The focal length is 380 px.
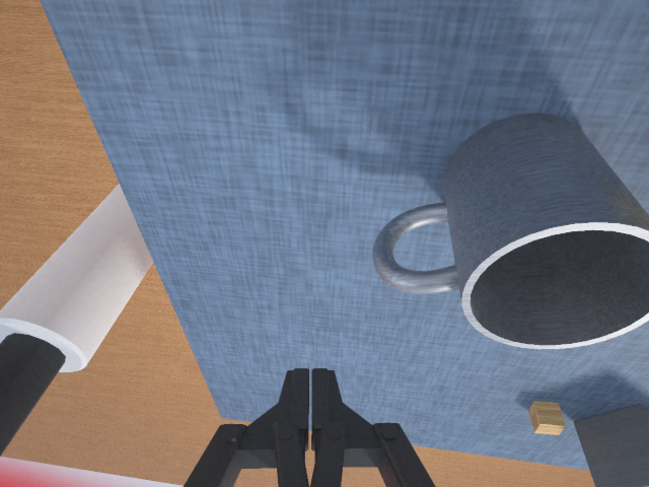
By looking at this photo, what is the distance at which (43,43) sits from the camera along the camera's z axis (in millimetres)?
978

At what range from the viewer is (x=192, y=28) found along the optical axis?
0.164 m

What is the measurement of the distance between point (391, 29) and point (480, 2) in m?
0.034

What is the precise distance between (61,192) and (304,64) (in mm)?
1486

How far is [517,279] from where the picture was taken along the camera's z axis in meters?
0.184

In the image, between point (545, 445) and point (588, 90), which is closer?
point (588, 90)

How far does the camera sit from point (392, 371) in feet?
1.104

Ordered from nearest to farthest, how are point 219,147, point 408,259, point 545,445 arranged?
point 219,147 → point 408,259 → point 545,445

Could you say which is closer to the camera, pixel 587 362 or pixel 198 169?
pixel 198 169

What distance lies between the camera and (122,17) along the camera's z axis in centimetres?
16.5

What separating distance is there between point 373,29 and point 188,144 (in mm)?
112

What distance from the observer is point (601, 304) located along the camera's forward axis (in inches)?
6.10

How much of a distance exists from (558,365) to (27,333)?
0.451m

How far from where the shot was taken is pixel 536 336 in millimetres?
160

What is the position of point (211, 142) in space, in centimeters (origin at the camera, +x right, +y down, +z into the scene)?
(-6.0, -5.4, 20.2)

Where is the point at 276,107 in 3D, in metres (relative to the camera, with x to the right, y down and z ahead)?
(-0.023, -0.066, 0.183)

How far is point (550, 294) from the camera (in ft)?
0.568
